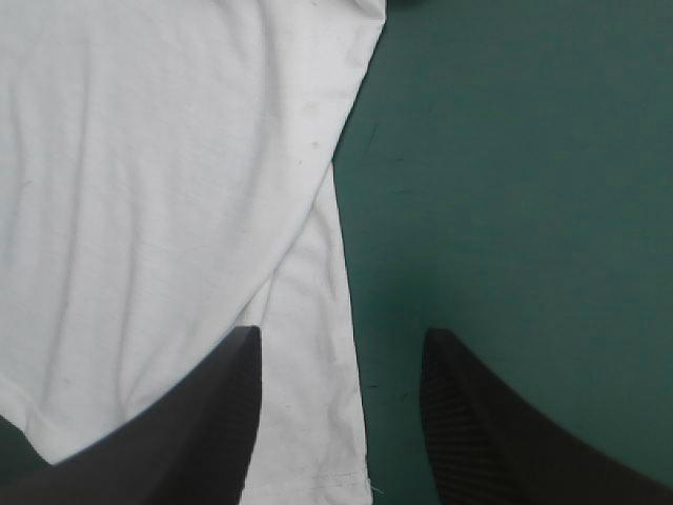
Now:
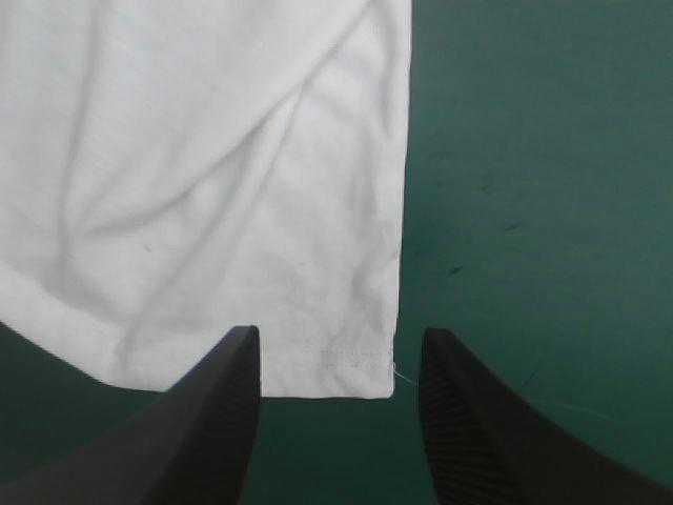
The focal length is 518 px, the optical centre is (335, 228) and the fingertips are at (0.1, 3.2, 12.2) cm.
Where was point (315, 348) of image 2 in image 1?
[308, 474]
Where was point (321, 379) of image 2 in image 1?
[315, 500]
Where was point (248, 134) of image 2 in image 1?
[240, 313]
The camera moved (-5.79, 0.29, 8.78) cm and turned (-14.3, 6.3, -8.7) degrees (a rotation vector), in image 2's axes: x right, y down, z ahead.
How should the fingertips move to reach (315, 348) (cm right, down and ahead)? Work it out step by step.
Match in image 1: (308, 474)
Lens distortion: small
With the camera's turn undone = (308, 474) rotated by (14.3, -6.3, 8.7) degrees = (229, 322)
Disparity in x = 229 - 315 = -86 px
Pixels from centre = 229 - 335 = -106 px
Depth = (focal length · move right - pixels from centre · move ahead) / disparity = (518 · (-5.79) - (-106) · 8.78) / (-86) = (-2999.22 - (-930.68)) / (-86) = -2068.54 / (-86) = 24.1 cm
Right of the camera = (x - centre x) · depth / focal length = (315 - 335) · 24.1 / 518 = -0.9 cm
Down from the camera = (y - centre y) · depth / focal length = (348 - 228) · 24.1 / 518 = 5.6 cm
Offset = (right, down, depth) - fingertips = (-0.9, 5.6, 24.1) - (0.1, 3.2, 12.2) = (-1.0, 2.4, 11.9) cm
Between the fingers? no
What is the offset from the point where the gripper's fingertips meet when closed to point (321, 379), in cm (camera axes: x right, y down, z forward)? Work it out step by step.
Match in image 1: (315, 500)
Lens distortion: small
With the camera's turn undone = (315, 500) rotated by (14.3, -6.3, 8.7) degrees = (233, 345)
Disparity in x = 233 - 321 = -88 px
Pixels from centre = 233 - 335 = -102 px
Depth = (focal length · move right - pixels from centre · move ahead) / disparity = (518 · (-5.79) - (-102) · 8.78) / (-88) = (-2999.22 - (-895.56)) / (-88) = -2103.66 / (-88) = 23.9 cm
Right of the camera = (x - centre x) · depth / focal length = (321 - 335) · 23.9 / 518 = -0.6 cm
Down from the camera = (y - centre y) · depth / focal length = (379 - 228) · 23.9 / 518 = 7.0 cm
Offset = (right, down, depth) - fingertips = (-0.6, 7.0, 23.9) - (0.1, 3.2, 12.2) = (-0.7, 3.8, 11.7) cm
Between the fingers? no
